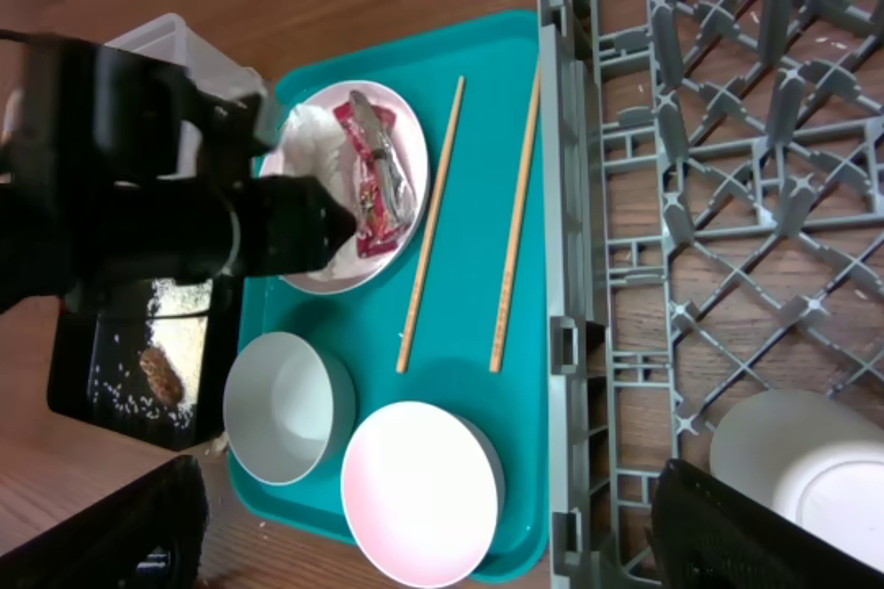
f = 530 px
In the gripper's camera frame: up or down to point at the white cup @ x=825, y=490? down
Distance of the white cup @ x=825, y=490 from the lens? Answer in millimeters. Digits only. 182
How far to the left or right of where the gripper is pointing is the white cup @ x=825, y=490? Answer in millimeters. right 138
